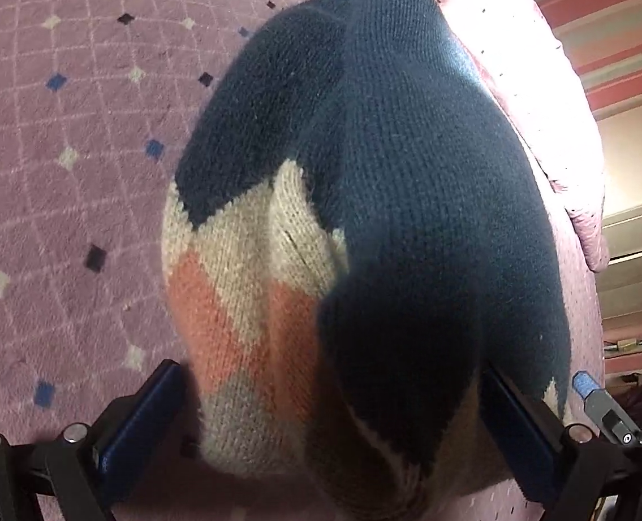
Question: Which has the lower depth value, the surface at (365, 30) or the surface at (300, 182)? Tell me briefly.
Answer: Looks like the surface at (300, 182).

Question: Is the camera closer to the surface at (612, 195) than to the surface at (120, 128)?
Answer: No

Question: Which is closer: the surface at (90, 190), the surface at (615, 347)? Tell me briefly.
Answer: It looks like the surface at (90, 190) is nearer.

